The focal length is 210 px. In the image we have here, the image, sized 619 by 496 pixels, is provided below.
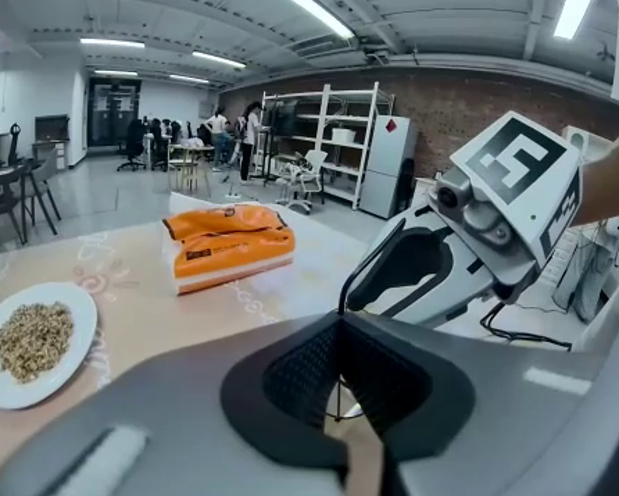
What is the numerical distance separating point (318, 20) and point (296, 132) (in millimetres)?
2059

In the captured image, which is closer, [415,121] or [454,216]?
[454,216]

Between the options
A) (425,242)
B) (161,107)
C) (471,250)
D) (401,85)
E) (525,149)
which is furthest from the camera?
(161,107)

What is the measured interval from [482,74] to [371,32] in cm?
186.7

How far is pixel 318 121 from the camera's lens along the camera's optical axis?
348.9 cm

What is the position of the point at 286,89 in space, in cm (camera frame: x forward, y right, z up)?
(416.9, -65.6, 378.4)

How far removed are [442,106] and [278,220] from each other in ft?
11.791

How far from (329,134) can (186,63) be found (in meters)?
4.277

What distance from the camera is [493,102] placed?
1.830 meters

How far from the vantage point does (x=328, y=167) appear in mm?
3370

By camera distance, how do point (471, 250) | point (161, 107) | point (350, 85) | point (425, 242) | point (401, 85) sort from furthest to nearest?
point (161, 107), point (350, 85), point (401, 85), point (425, 242), point (471, 250)

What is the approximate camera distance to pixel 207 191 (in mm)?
3123

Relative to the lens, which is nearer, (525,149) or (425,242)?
(525,149)

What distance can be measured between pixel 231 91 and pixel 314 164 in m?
4.273

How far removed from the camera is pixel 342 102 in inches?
127.51

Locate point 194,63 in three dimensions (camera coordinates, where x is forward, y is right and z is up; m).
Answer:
(3.637, -3.015, 4.348)

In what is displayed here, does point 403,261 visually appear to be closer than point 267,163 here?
Yes

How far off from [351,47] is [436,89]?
5.163 feet

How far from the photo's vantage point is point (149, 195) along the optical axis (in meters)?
2.643

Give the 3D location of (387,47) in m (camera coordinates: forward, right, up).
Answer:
(2.225, 1.182, 3.145)

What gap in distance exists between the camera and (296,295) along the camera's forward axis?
10.05 inches

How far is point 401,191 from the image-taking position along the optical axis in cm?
291.9

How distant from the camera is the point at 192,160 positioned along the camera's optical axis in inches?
108.59
